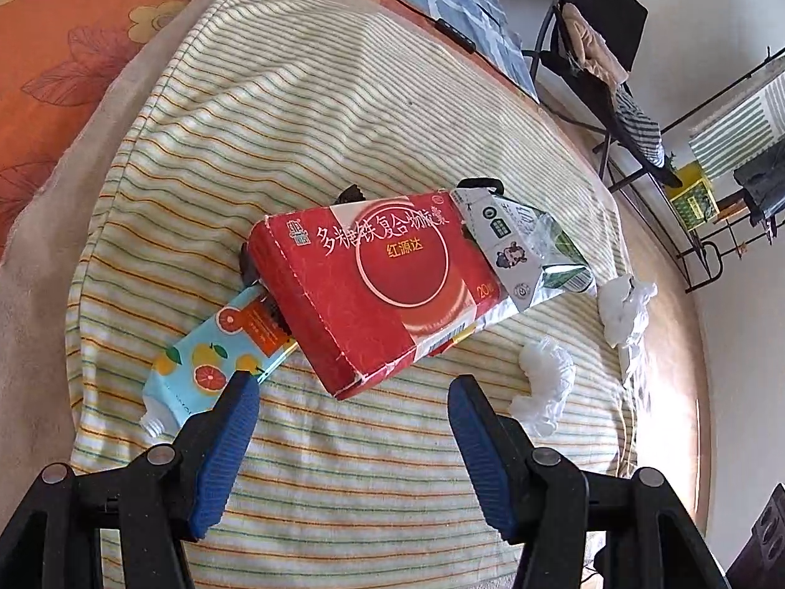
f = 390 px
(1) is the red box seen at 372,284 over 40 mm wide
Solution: Yes
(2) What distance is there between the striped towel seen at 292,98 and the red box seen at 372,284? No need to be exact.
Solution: 15 cm
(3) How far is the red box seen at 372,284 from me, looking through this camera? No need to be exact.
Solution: 16 cm
